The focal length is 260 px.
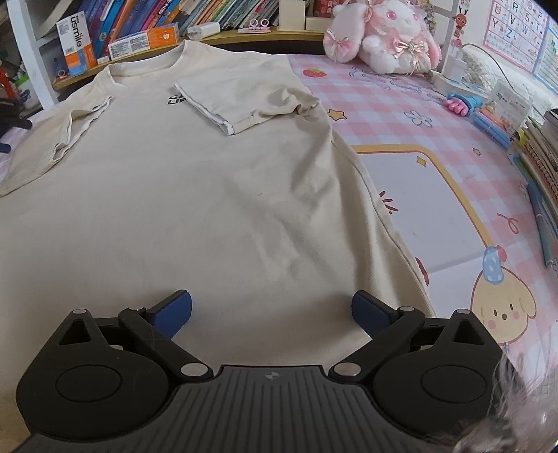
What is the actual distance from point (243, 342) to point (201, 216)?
98mm

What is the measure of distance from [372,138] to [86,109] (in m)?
0.412

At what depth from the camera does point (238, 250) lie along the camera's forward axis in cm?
17.5

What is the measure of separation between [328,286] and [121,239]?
0.156 metres

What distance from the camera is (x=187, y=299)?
0.136 metres

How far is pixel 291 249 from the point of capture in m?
0.174

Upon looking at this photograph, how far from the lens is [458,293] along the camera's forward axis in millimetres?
154

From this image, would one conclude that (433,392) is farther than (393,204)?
No

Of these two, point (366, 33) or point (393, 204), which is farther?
point (366, 33)

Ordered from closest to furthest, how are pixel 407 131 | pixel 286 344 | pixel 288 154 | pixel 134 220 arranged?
pixel 286 344, pixel 134 220, pixel 288 154, pixel 407 131

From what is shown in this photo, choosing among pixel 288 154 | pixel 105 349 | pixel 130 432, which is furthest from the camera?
pixel 288 154

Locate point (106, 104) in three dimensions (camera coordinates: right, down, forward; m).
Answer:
(-0.261, -0.204, 0.320)

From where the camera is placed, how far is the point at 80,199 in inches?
8.08

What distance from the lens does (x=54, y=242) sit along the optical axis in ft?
0.584

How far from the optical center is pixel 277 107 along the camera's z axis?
26.3cm

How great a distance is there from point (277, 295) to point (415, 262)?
0.096 metres

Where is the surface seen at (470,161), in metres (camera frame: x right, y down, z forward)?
(0.250, -0.088, 0.244)

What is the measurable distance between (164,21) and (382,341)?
2.054 ft

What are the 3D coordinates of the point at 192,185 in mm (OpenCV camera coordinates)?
(-64, -39, 210)

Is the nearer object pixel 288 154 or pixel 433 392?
pixel 433 392

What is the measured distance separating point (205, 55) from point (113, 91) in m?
0.178

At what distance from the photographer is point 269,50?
1.419 ft

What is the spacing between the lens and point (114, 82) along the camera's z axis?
1.179ft
